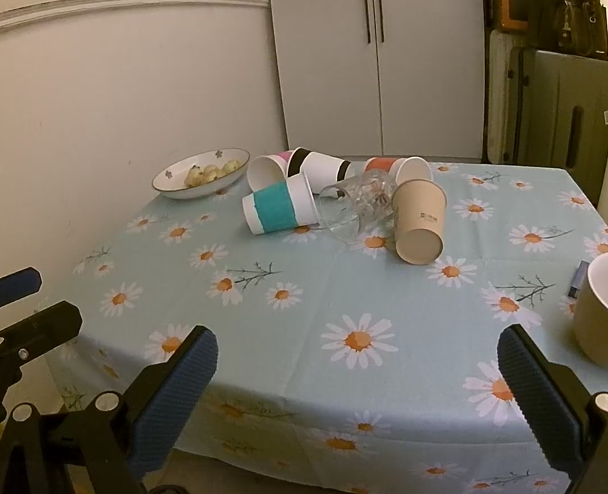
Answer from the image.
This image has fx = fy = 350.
What is the depth separation between point <406, 483> and point <396, 74>, the farther of the two? Use cm. Just the number. 113.3
distance from camera to point <121, 137>? Use cm. Just the number. 84.2
Give me the direct distance from point <429, 454> to point <406, 483>. Use cm. Just the number. 9.7
What distance is point <215, 59> from the camera at? Use cm. Just the number. 118.2
How much distance separates the camera from point <429, 454>? Use cm. Just the number. 24.6
What's the z-distance of point <557, 151> from the camera? Use cm. Just the number. 91.9
What's the distance to point <452, 298> from the camera position? Use cm. Just the number. 31.6
